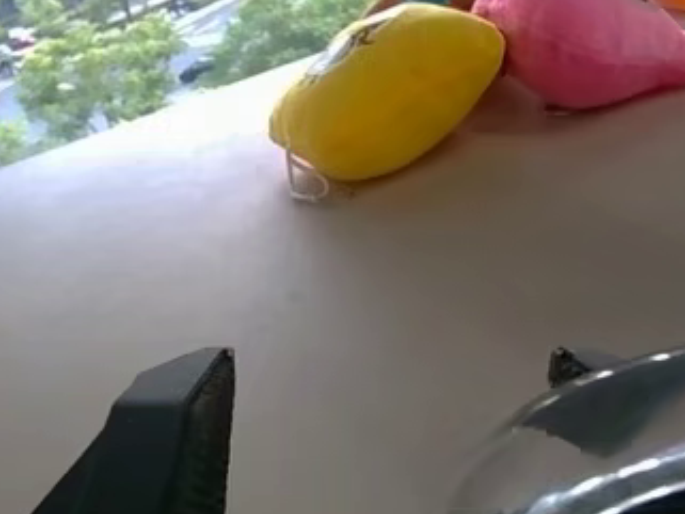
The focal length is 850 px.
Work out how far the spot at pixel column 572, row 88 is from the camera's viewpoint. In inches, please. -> about 14.1 in
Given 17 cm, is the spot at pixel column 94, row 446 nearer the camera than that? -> yes
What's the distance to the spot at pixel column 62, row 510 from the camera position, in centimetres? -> about 6.6 cm
